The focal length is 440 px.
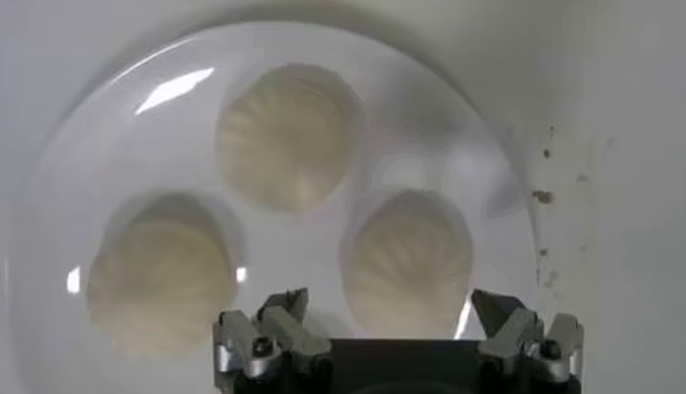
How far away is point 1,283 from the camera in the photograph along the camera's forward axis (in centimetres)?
28.5

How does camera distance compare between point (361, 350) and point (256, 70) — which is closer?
point (361, 350)

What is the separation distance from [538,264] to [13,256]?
0.33 m

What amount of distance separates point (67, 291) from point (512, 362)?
0.835 feet

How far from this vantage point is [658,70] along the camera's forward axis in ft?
0.97

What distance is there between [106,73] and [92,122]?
0.133ft

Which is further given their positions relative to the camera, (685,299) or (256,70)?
(685,299)

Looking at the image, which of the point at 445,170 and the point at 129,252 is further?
the point at 445,170

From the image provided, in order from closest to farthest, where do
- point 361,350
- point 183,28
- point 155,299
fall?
point 361,350 → point 155,299 → point 183,28

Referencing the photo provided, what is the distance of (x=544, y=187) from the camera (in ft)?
0.98

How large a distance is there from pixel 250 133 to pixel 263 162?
1.8 cm

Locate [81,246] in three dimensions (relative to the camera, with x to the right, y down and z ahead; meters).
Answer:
(-0.156, 0.029, 0.272)

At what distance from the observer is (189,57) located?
263mm

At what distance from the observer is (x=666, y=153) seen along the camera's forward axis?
300 mm

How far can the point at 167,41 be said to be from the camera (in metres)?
0.28

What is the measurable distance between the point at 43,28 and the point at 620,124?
38.4cm

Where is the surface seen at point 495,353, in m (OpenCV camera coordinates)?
(0.053, 0.054, 0.148)

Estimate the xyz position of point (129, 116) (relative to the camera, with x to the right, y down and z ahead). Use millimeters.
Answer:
(-125, -48, 267)

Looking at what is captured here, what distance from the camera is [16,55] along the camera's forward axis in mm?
280

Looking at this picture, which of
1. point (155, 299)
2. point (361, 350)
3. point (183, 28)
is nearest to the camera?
point (361, 350)

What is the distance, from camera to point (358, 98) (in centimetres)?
27.7

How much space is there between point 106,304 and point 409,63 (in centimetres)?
22.2

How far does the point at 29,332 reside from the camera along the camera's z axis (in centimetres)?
26.4
